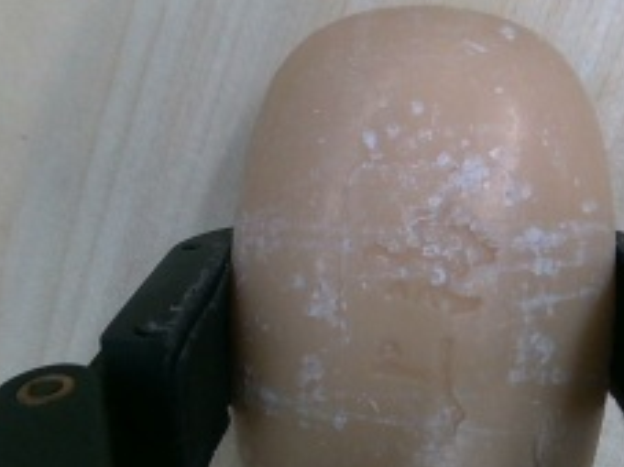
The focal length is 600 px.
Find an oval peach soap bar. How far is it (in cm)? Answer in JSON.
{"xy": [424, 226], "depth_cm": 7.3}
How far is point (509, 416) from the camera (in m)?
0.07
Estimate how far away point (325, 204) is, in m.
0.07
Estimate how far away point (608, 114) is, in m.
0.11
